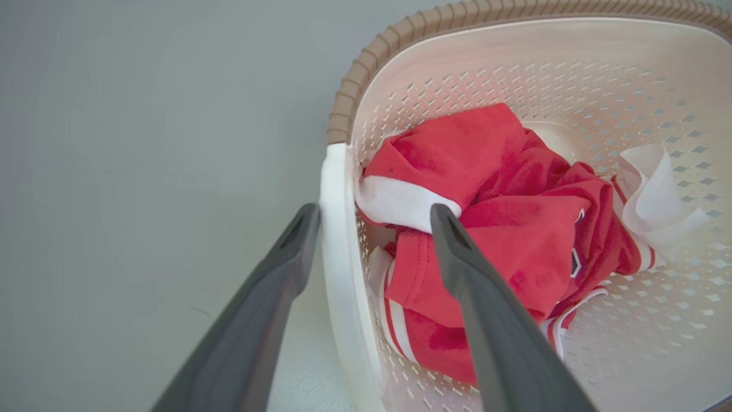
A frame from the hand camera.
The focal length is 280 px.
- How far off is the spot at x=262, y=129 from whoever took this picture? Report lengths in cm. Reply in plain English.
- The camera is separated from the spot at x=262, y=129 by 25.8 cm.
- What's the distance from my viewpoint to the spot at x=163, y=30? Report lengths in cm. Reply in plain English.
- The spot at x=163, y=30 is at a depth of 25.1 cm.
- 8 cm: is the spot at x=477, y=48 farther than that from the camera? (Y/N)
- Y.
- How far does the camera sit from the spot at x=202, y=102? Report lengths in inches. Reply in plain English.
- From the viewpoint of this photo, the spot at x=202, y=102 is 9.9 in away.
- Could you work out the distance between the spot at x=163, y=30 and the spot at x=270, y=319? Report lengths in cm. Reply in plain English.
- Taking depth into account, the spot at x=163, y=30 and the spot at x=270, y=319 are 30.9 cm apart.
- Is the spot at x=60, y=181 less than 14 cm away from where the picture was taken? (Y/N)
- N.
